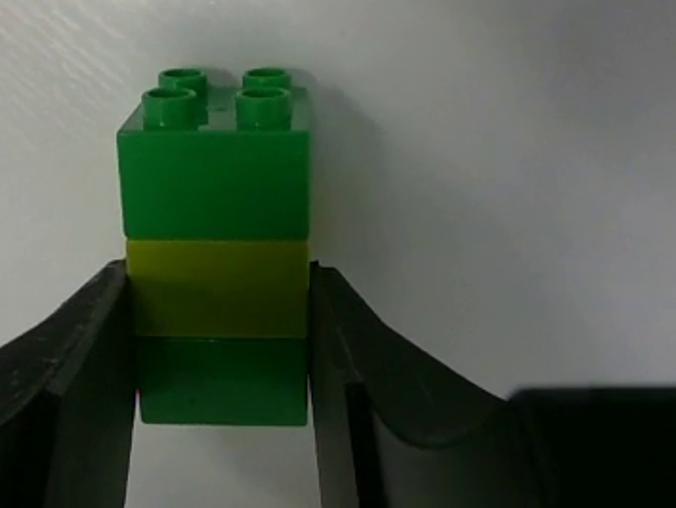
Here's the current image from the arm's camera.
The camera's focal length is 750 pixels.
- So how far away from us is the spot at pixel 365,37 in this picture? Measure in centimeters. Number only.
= 14.2
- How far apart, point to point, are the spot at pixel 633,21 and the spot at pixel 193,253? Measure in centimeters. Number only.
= 9.2
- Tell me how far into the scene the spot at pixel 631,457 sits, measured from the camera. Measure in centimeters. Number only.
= 3.5
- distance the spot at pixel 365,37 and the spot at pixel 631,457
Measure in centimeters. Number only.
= 11.9
